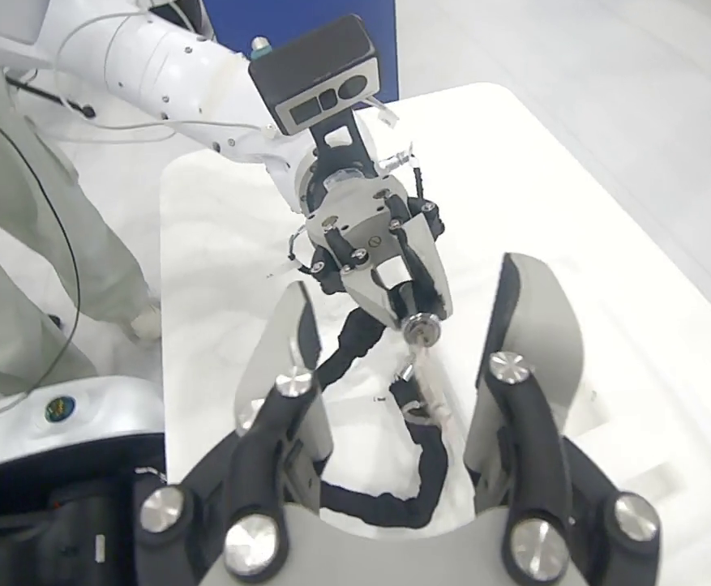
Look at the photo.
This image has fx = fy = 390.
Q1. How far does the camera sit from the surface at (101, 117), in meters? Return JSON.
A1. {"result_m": 1.97}

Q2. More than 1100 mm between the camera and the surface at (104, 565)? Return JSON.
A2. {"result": false}

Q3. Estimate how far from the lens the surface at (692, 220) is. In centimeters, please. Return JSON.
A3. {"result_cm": 124}

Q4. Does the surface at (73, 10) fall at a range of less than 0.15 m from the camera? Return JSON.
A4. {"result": false}

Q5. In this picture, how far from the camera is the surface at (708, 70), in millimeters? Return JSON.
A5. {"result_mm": 1688}

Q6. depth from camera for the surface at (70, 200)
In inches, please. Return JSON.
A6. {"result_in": 33}

